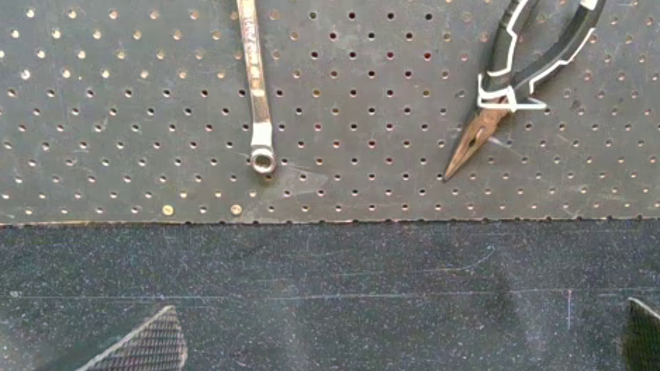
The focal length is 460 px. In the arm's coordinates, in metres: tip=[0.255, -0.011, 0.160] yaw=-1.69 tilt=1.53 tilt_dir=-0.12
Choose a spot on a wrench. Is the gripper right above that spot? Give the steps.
Wrench: pixel (251, 34)
Spot straight below the gripper: below the picture
Error right in the picture ≈ -0.108 m
Error up in the picture ≈ 0.228 m
Picture right, in the arm's axes = (cos(yaw), sin(yaw)) = (cos(-1.69), sin(-1.69)) = (-0.119, -0.993)
Picture up, in the arm's axes = (-sin(yaw), cos(yaw)) = (0.993, -0.119)
Move = error right × picture right + error up × picture up = -0.108 × (-0.119, -0.993) + 0.228 × (0.993, -0.119) = (0.239, 0.080) m
Goal = tip + move = (0.255, -0.011) + (0.239, 0.080) = (0.494, 0.069) m
Distance to move = √(0.239² + 0.080²) = 0.252 m
Lined up (within 0.02 m)? 0.252 ≥ 0.02, so no
